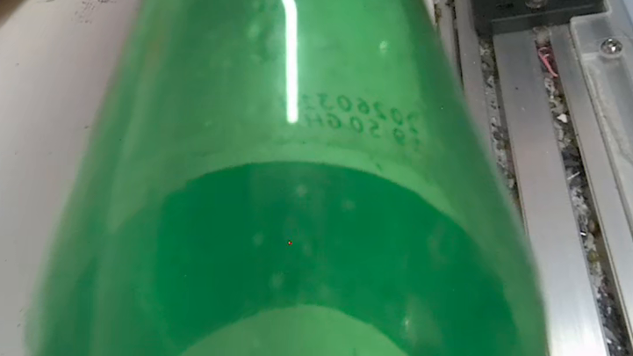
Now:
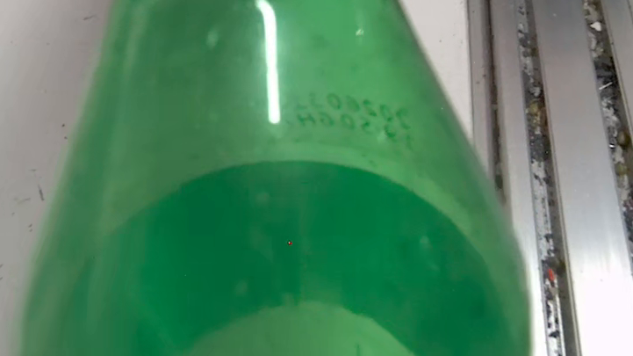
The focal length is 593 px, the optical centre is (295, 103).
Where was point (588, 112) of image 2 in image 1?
[559, 201]
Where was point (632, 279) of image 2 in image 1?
out of view
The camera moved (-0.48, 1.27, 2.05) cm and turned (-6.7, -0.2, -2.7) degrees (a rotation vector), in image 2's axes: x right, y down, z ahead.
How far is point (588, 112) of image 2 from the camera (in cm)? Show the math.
Same point in image 1: (559, 201)
Lens distortion: small
With the camera's turn undone = (559, 201) rotated by (6.7, 0.2, 2.7) degrees = (555, 143)
Shift in x = 555 − 588 = -33 px
Pixels from centre = 555 − 295 = 260 px
Depth = (focal length × move right − pixels from centre × move ahead) ÷ shift = (593 × (-0.48) − 260 × 2.05) ÷ (-33) = (-284.64 − 533) ÷ (-33) = -817.64 ÷ (-33) = 24.8 cm
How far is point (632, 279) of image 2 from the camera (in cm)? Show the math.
Same point in image 1: out of view, so can't triangulate
Depth by eye ≈ 20.8 cm
